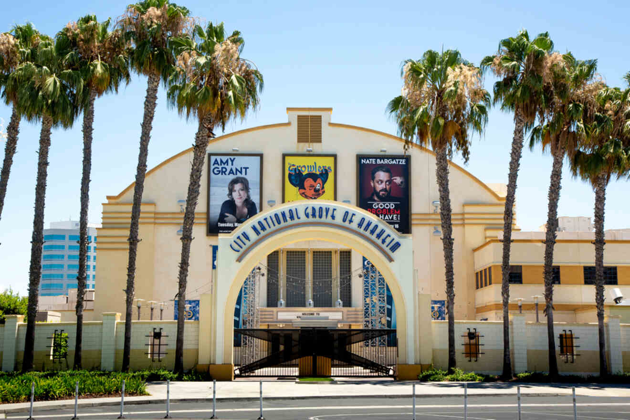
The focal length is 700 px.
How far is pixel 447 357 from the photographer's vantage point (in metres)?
30.7

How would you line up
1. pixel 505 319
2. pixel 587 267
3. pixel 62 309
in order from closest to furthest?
pixel 505 319, pixel 587 267, pixel 62 309

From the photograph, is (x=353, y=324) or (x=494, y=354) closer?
(x=494, y=354)

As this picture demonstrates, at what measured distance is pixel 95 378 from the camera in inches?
930

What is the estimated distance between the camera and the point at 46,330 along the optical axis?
31.1 m

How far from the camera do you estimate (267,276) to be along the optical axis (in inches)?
1802

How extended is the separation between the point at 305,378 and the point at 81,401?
10.6 meters

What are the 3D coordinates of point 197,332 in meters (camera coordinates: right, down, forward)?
(-5.13, 5.34, 30.48)

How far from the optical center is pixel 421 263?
45.9 metres

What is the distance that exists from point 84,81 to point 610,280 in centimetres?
3102

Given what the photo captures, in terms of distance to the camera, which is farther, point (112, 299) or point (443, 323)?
point (112, 299)

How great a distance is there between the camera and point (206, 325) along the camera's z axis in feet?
98.6

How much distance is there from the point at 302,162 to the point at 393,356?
652 inches

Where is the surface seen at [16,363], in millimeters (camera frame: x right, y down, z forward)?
(-13116, 6773, 30734)

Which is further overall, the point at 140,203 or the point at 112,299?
the point at 112,299

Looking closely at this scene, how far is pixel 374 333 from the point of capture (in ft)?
99.1

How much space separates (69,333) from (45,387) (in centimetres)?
986

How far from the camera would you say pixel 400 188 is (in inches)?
1823

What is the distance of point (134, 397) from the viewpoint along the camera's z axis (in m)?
22.0

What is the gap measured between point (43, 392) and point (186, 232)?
10.1m

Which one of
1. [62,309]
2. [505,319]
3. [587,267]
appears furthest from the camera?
[62,309]

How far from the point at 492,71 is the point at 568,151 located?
5.01 metres

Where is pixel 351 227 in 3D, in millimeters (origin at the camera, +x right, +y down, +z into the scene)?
(1585, 787, 30719)
